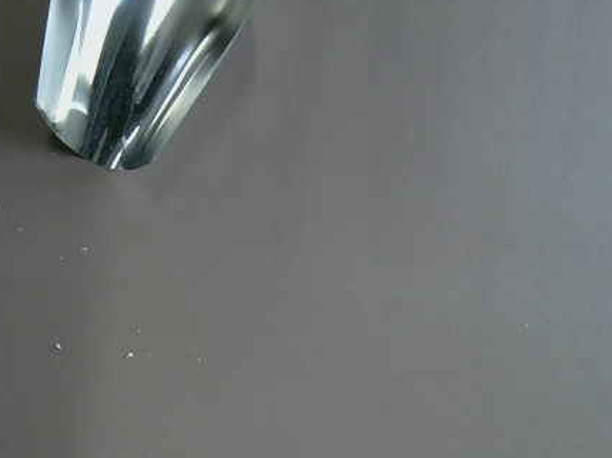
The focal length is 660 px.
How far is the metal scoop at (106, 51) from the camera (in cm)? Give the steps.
Physical span ≈ 8.6 cm
Edge pixels: (44, 42), (215, 68)
Span in pixels = sqrt((215 - 44)^2 + (68 - 42)^2) = 173 px
Distance from the camera = focal length * physical span / span in pixels = 660 * 8.6 / 173 = 32.8 cm
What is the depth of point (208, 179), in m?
0.361
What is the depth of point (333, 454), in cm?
36.9
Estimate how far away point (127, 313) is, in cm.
36.3
